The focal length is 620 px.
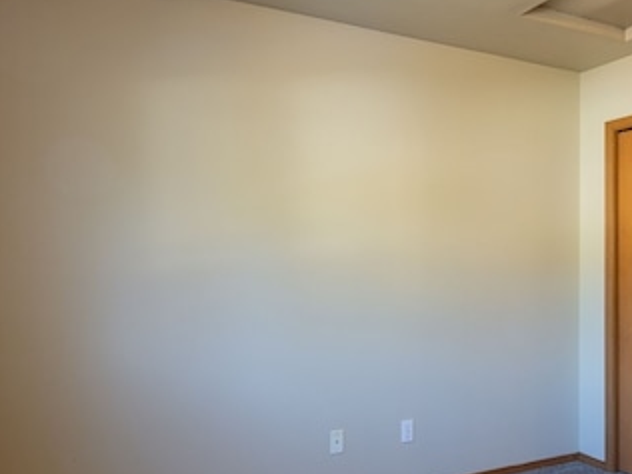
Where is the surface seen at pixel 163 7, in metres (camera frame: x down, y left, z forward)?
(-0.96, 0.61, 2.87)

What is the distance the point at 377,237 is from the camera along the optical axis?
315 centimetres

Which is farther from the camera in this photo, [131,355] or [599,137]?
[599,137]

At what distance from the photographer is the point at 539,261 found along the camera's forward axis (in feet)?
11.4

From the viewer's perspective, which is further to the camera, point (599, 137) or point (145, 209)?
point (599, 137)

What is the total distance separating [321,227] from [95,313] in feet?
3.35

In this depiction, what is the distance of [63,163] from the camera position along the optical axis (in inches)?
107

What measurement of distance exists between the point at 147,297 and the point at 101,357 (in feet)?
0.96

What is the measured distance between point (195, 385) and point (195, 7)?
1.63 meters

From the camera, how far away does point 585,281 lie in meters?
3.52

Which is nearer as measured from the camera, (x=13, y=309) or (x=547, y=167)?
(x=13, y=309)

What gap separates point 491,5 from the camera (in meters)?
2.77

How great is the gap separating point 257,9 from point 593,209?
2.14 meters

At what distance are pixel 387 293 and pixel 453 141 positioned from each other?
2.97 ft

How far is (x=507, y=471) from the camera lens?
333cm

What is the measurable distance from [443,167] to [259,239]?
1.06m

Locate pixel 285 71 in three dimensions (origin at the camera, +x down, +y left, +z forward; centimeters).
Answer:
(-77, 12, 302)

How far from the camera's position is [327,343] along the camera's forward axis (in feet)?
9.98

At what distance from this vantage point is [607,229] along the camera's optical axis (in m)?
3.36

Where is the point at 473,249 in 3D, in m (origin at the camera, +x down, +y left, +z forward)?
(0.07, -0.87, 3.33)

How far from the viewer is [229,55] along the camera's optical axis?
2.94 meters
